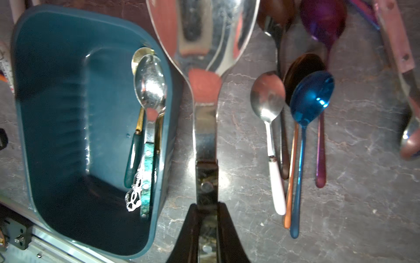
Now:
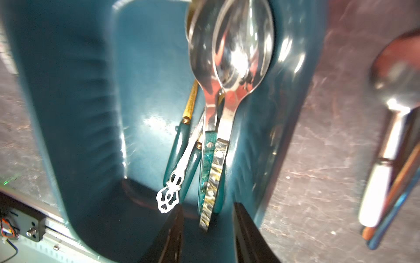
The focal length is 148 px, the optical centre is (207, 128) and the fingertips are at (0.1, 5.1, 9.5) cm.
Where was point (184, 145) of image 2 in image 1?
[138, 151]
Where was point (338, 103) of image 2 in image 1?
[236, 118]
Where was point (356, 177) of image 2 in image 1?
[264, 174]
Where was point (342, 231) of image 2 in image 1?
[268, 222]
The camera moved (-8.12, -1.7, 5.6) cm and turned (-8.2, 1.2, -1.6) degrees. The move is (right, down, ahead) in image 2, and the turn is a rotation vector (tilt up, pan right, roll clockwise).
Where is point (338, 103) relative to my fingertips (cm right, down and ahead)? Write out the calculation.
In image 1: (236, 118)
Lens distortion: small
Corrected for the turn = (236, 118) rotated by (8.2, -1.2, 1.6) degrees = (234, 97)
Shift in x = 234 - 338 = -104 px
Pixels from centre = 234 - 207 = 27 px
Depth = (focal length * move right - pixels from centre * move ahead) / shift = (148 * (-8.12) - 27 * 5.6) / (-104) = (-1201.76 - 151.2) / (-104) = -1352.96 / (-104) = 13.0 cm
Right of the camera = (x - centre x) * depth / focal length = (338 - 207) * 13.0 / 148 = 11.5 cm
Down from the camera = (y - centre y) * depth / focal length = (103 - 128) * 13.0 / 148 = -2.2 cm
From the fingertips = (right, down, depth) - fingertips = (11.5, -2.2, 13.0) - (0.1, 5.1, 9.5) = (11.4, -7.3, 3.5) cm
Between the fingers? no
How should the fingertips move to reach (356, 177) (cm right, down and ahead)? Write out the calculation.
In image 1: (264, 174)
Lens distortion: small
Corrected for the turn = (264, 174) rotated by (8.2, -1.2, 1.6) degrees = (258, 153)
Shift in x = 258 - 356 = -98 px
Pixels from centre = 258 - 207 = 51 px
Depth = (focal length * move right - pixels from centre * move ahead) / shift = (148 * (-8.12) - 51 * 5.6) / (-98) = (-1201.76 - 285.6) / (-98) = -1487.36 / (-98) = 15.2 cm
Right of the camera: about 15.5 cm
Down from the camera: about 4.7 cm
From the fingertips = (right, down, depth) - fingertips = (15.5, 4.7, 15.2) - (0.1, 5.1, 9.5) = (15.4, -0.4, 5.7) cm
Between the fingers? no
